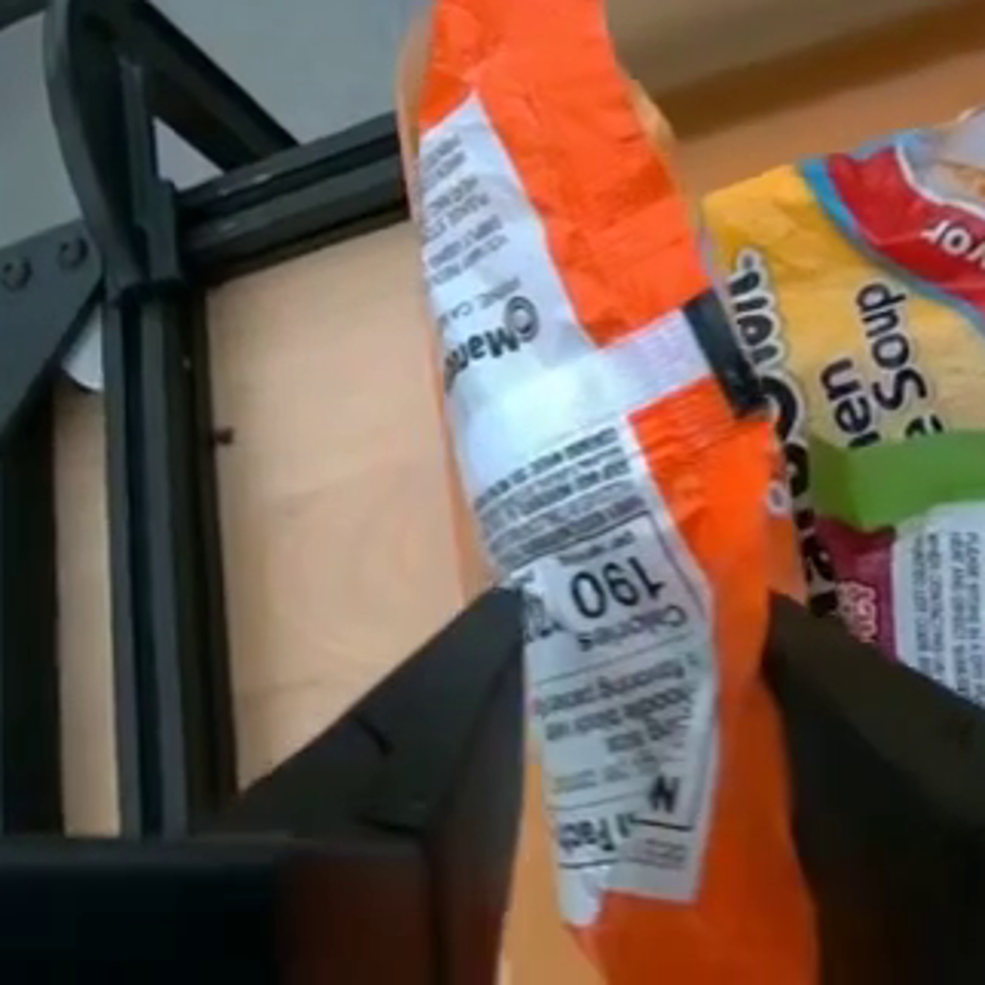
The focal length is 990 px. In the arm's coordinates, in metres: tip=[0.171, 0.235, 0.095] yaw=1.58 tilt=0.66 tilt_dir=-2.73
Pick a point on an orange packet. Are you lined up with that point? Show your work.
Orange packet: at (564, 371)
Where the gripper would land if lowered vertically: (616, 616)
Error right in the picture: about -0.001 m
Error up in the picture: about 0.023 m
Picture right, in the arm's axes = (cos(yaw), sin(yaw)) = (cos(1.58), sin(1.58)) = (-0.009, 1.000)
Picture up, in the arm's axes = (-sin(yaw), cos(yaw)) = (-1.000, -0.009)
Move = error right * picture right + error up * picture up = -0.001 * (-0.009, 1.000) + 0.023 * (-1.000, -0.009) = (-0.023, -0.001) m
Goal = tip + move = (0.171, 0.235) + (-0.023, -0.001) = (0.148, 0.234) m
Length of the move = sqrt((-0.023)^2 + (-0.001)^2) = 0.023 m
Lined up (within 0.02 m)? 0.023 >= 0.02, so no
